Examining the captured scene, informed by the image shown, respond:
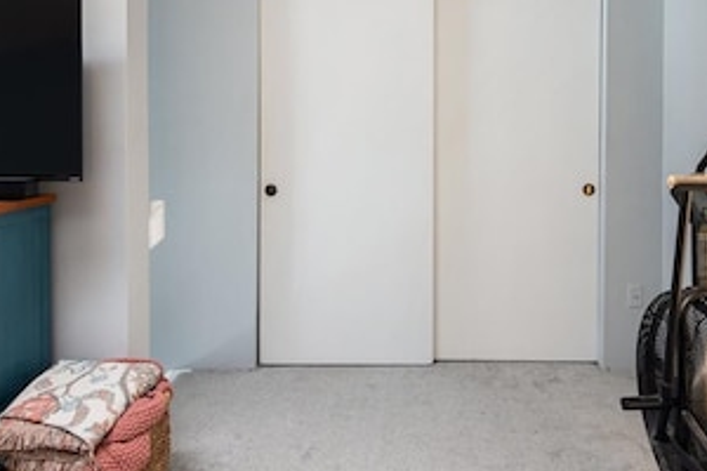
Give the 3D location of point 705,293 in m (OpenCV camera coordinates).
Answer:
(0.94, 0.15, 1.89)

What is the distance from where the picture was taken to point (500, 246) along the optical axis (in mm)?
3623

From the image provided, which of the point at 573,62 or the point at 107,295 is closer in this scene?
the point at 107,295

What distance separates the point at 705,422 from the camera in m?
1.85

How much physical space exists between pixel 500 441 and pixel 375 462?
500mm

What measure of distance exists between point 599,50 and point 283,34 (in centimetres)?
157

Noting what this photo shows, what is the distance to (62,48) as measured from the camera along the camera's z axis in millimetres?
2203

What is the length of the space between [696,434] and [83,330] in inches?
75.6

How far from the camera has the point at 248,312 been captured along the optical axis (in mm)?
3645

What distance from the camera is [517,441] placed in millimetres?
2805

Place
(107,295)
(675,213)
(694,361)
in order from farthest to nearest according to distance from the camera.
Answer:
(675,213)
(107,295)
(694,361)

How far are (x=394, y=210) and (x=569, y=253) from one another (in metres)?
0.91

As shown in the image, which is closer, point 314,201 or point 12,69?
point 12,69

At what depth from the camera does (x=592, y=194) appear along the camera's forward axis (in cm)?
351

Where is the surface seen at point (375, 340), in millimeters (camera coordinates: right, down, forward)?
(123, 510, 3689)

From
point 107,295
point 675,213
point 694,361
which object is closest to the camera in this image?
point 694,361

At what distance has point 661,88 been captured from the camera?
10.9 ft

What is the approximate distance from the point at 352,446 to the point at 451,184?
55.1 inches

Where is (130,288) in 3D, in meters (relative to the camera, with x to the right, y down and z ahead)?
(-0.75, 0.17, 2.56)

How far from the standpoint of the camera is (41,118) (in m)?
2.23

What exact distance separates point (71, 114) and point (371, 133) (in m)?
1.62

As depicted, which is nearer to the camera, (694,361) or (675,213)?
(694,361)

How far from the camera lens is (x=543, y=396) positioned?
3.25m
